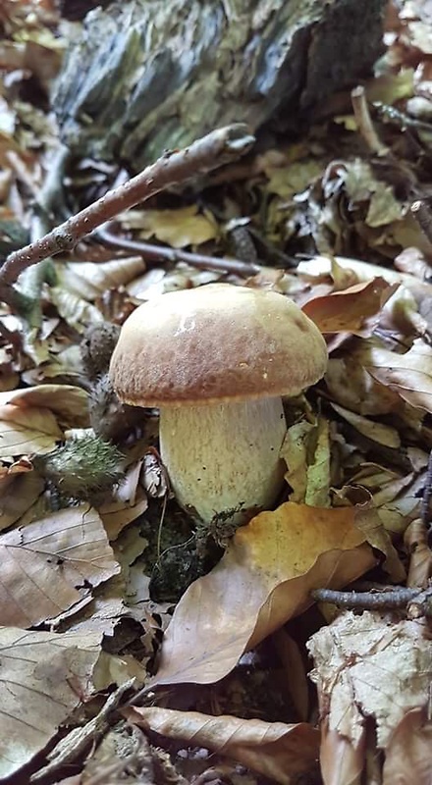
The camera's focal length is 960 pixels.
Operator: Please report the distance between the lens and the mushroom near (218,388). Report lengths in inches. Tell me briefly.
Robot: The mushroom near (218,388) sits 11.0 inches from the camera.
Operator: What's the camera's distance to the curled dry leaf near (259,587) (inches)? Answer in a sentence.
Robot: Relative to the camera, the curled dry leaf near (259,587) sits at a depth of 11.1 inches.
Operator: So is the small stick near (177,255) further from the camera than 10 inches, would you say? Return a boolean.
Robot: True
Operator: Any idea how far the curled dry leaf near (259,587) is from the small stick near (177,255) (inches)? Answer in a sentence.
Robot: In the real scene, the curled dry leaf near (259,587) and the small stick near (177,255) are separated by 8.9 inches, point to point.
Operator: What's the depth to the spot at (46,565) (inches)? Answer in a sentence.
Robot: The z-distance from the camera to the spot at (46,565) is 11.6 inches.
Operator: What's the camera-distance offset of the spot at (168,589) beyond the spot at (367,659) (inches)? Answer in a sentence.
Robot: In this image, the spot at (168,589) is behind the spot at (367,659) by roughly 2.1 inches.
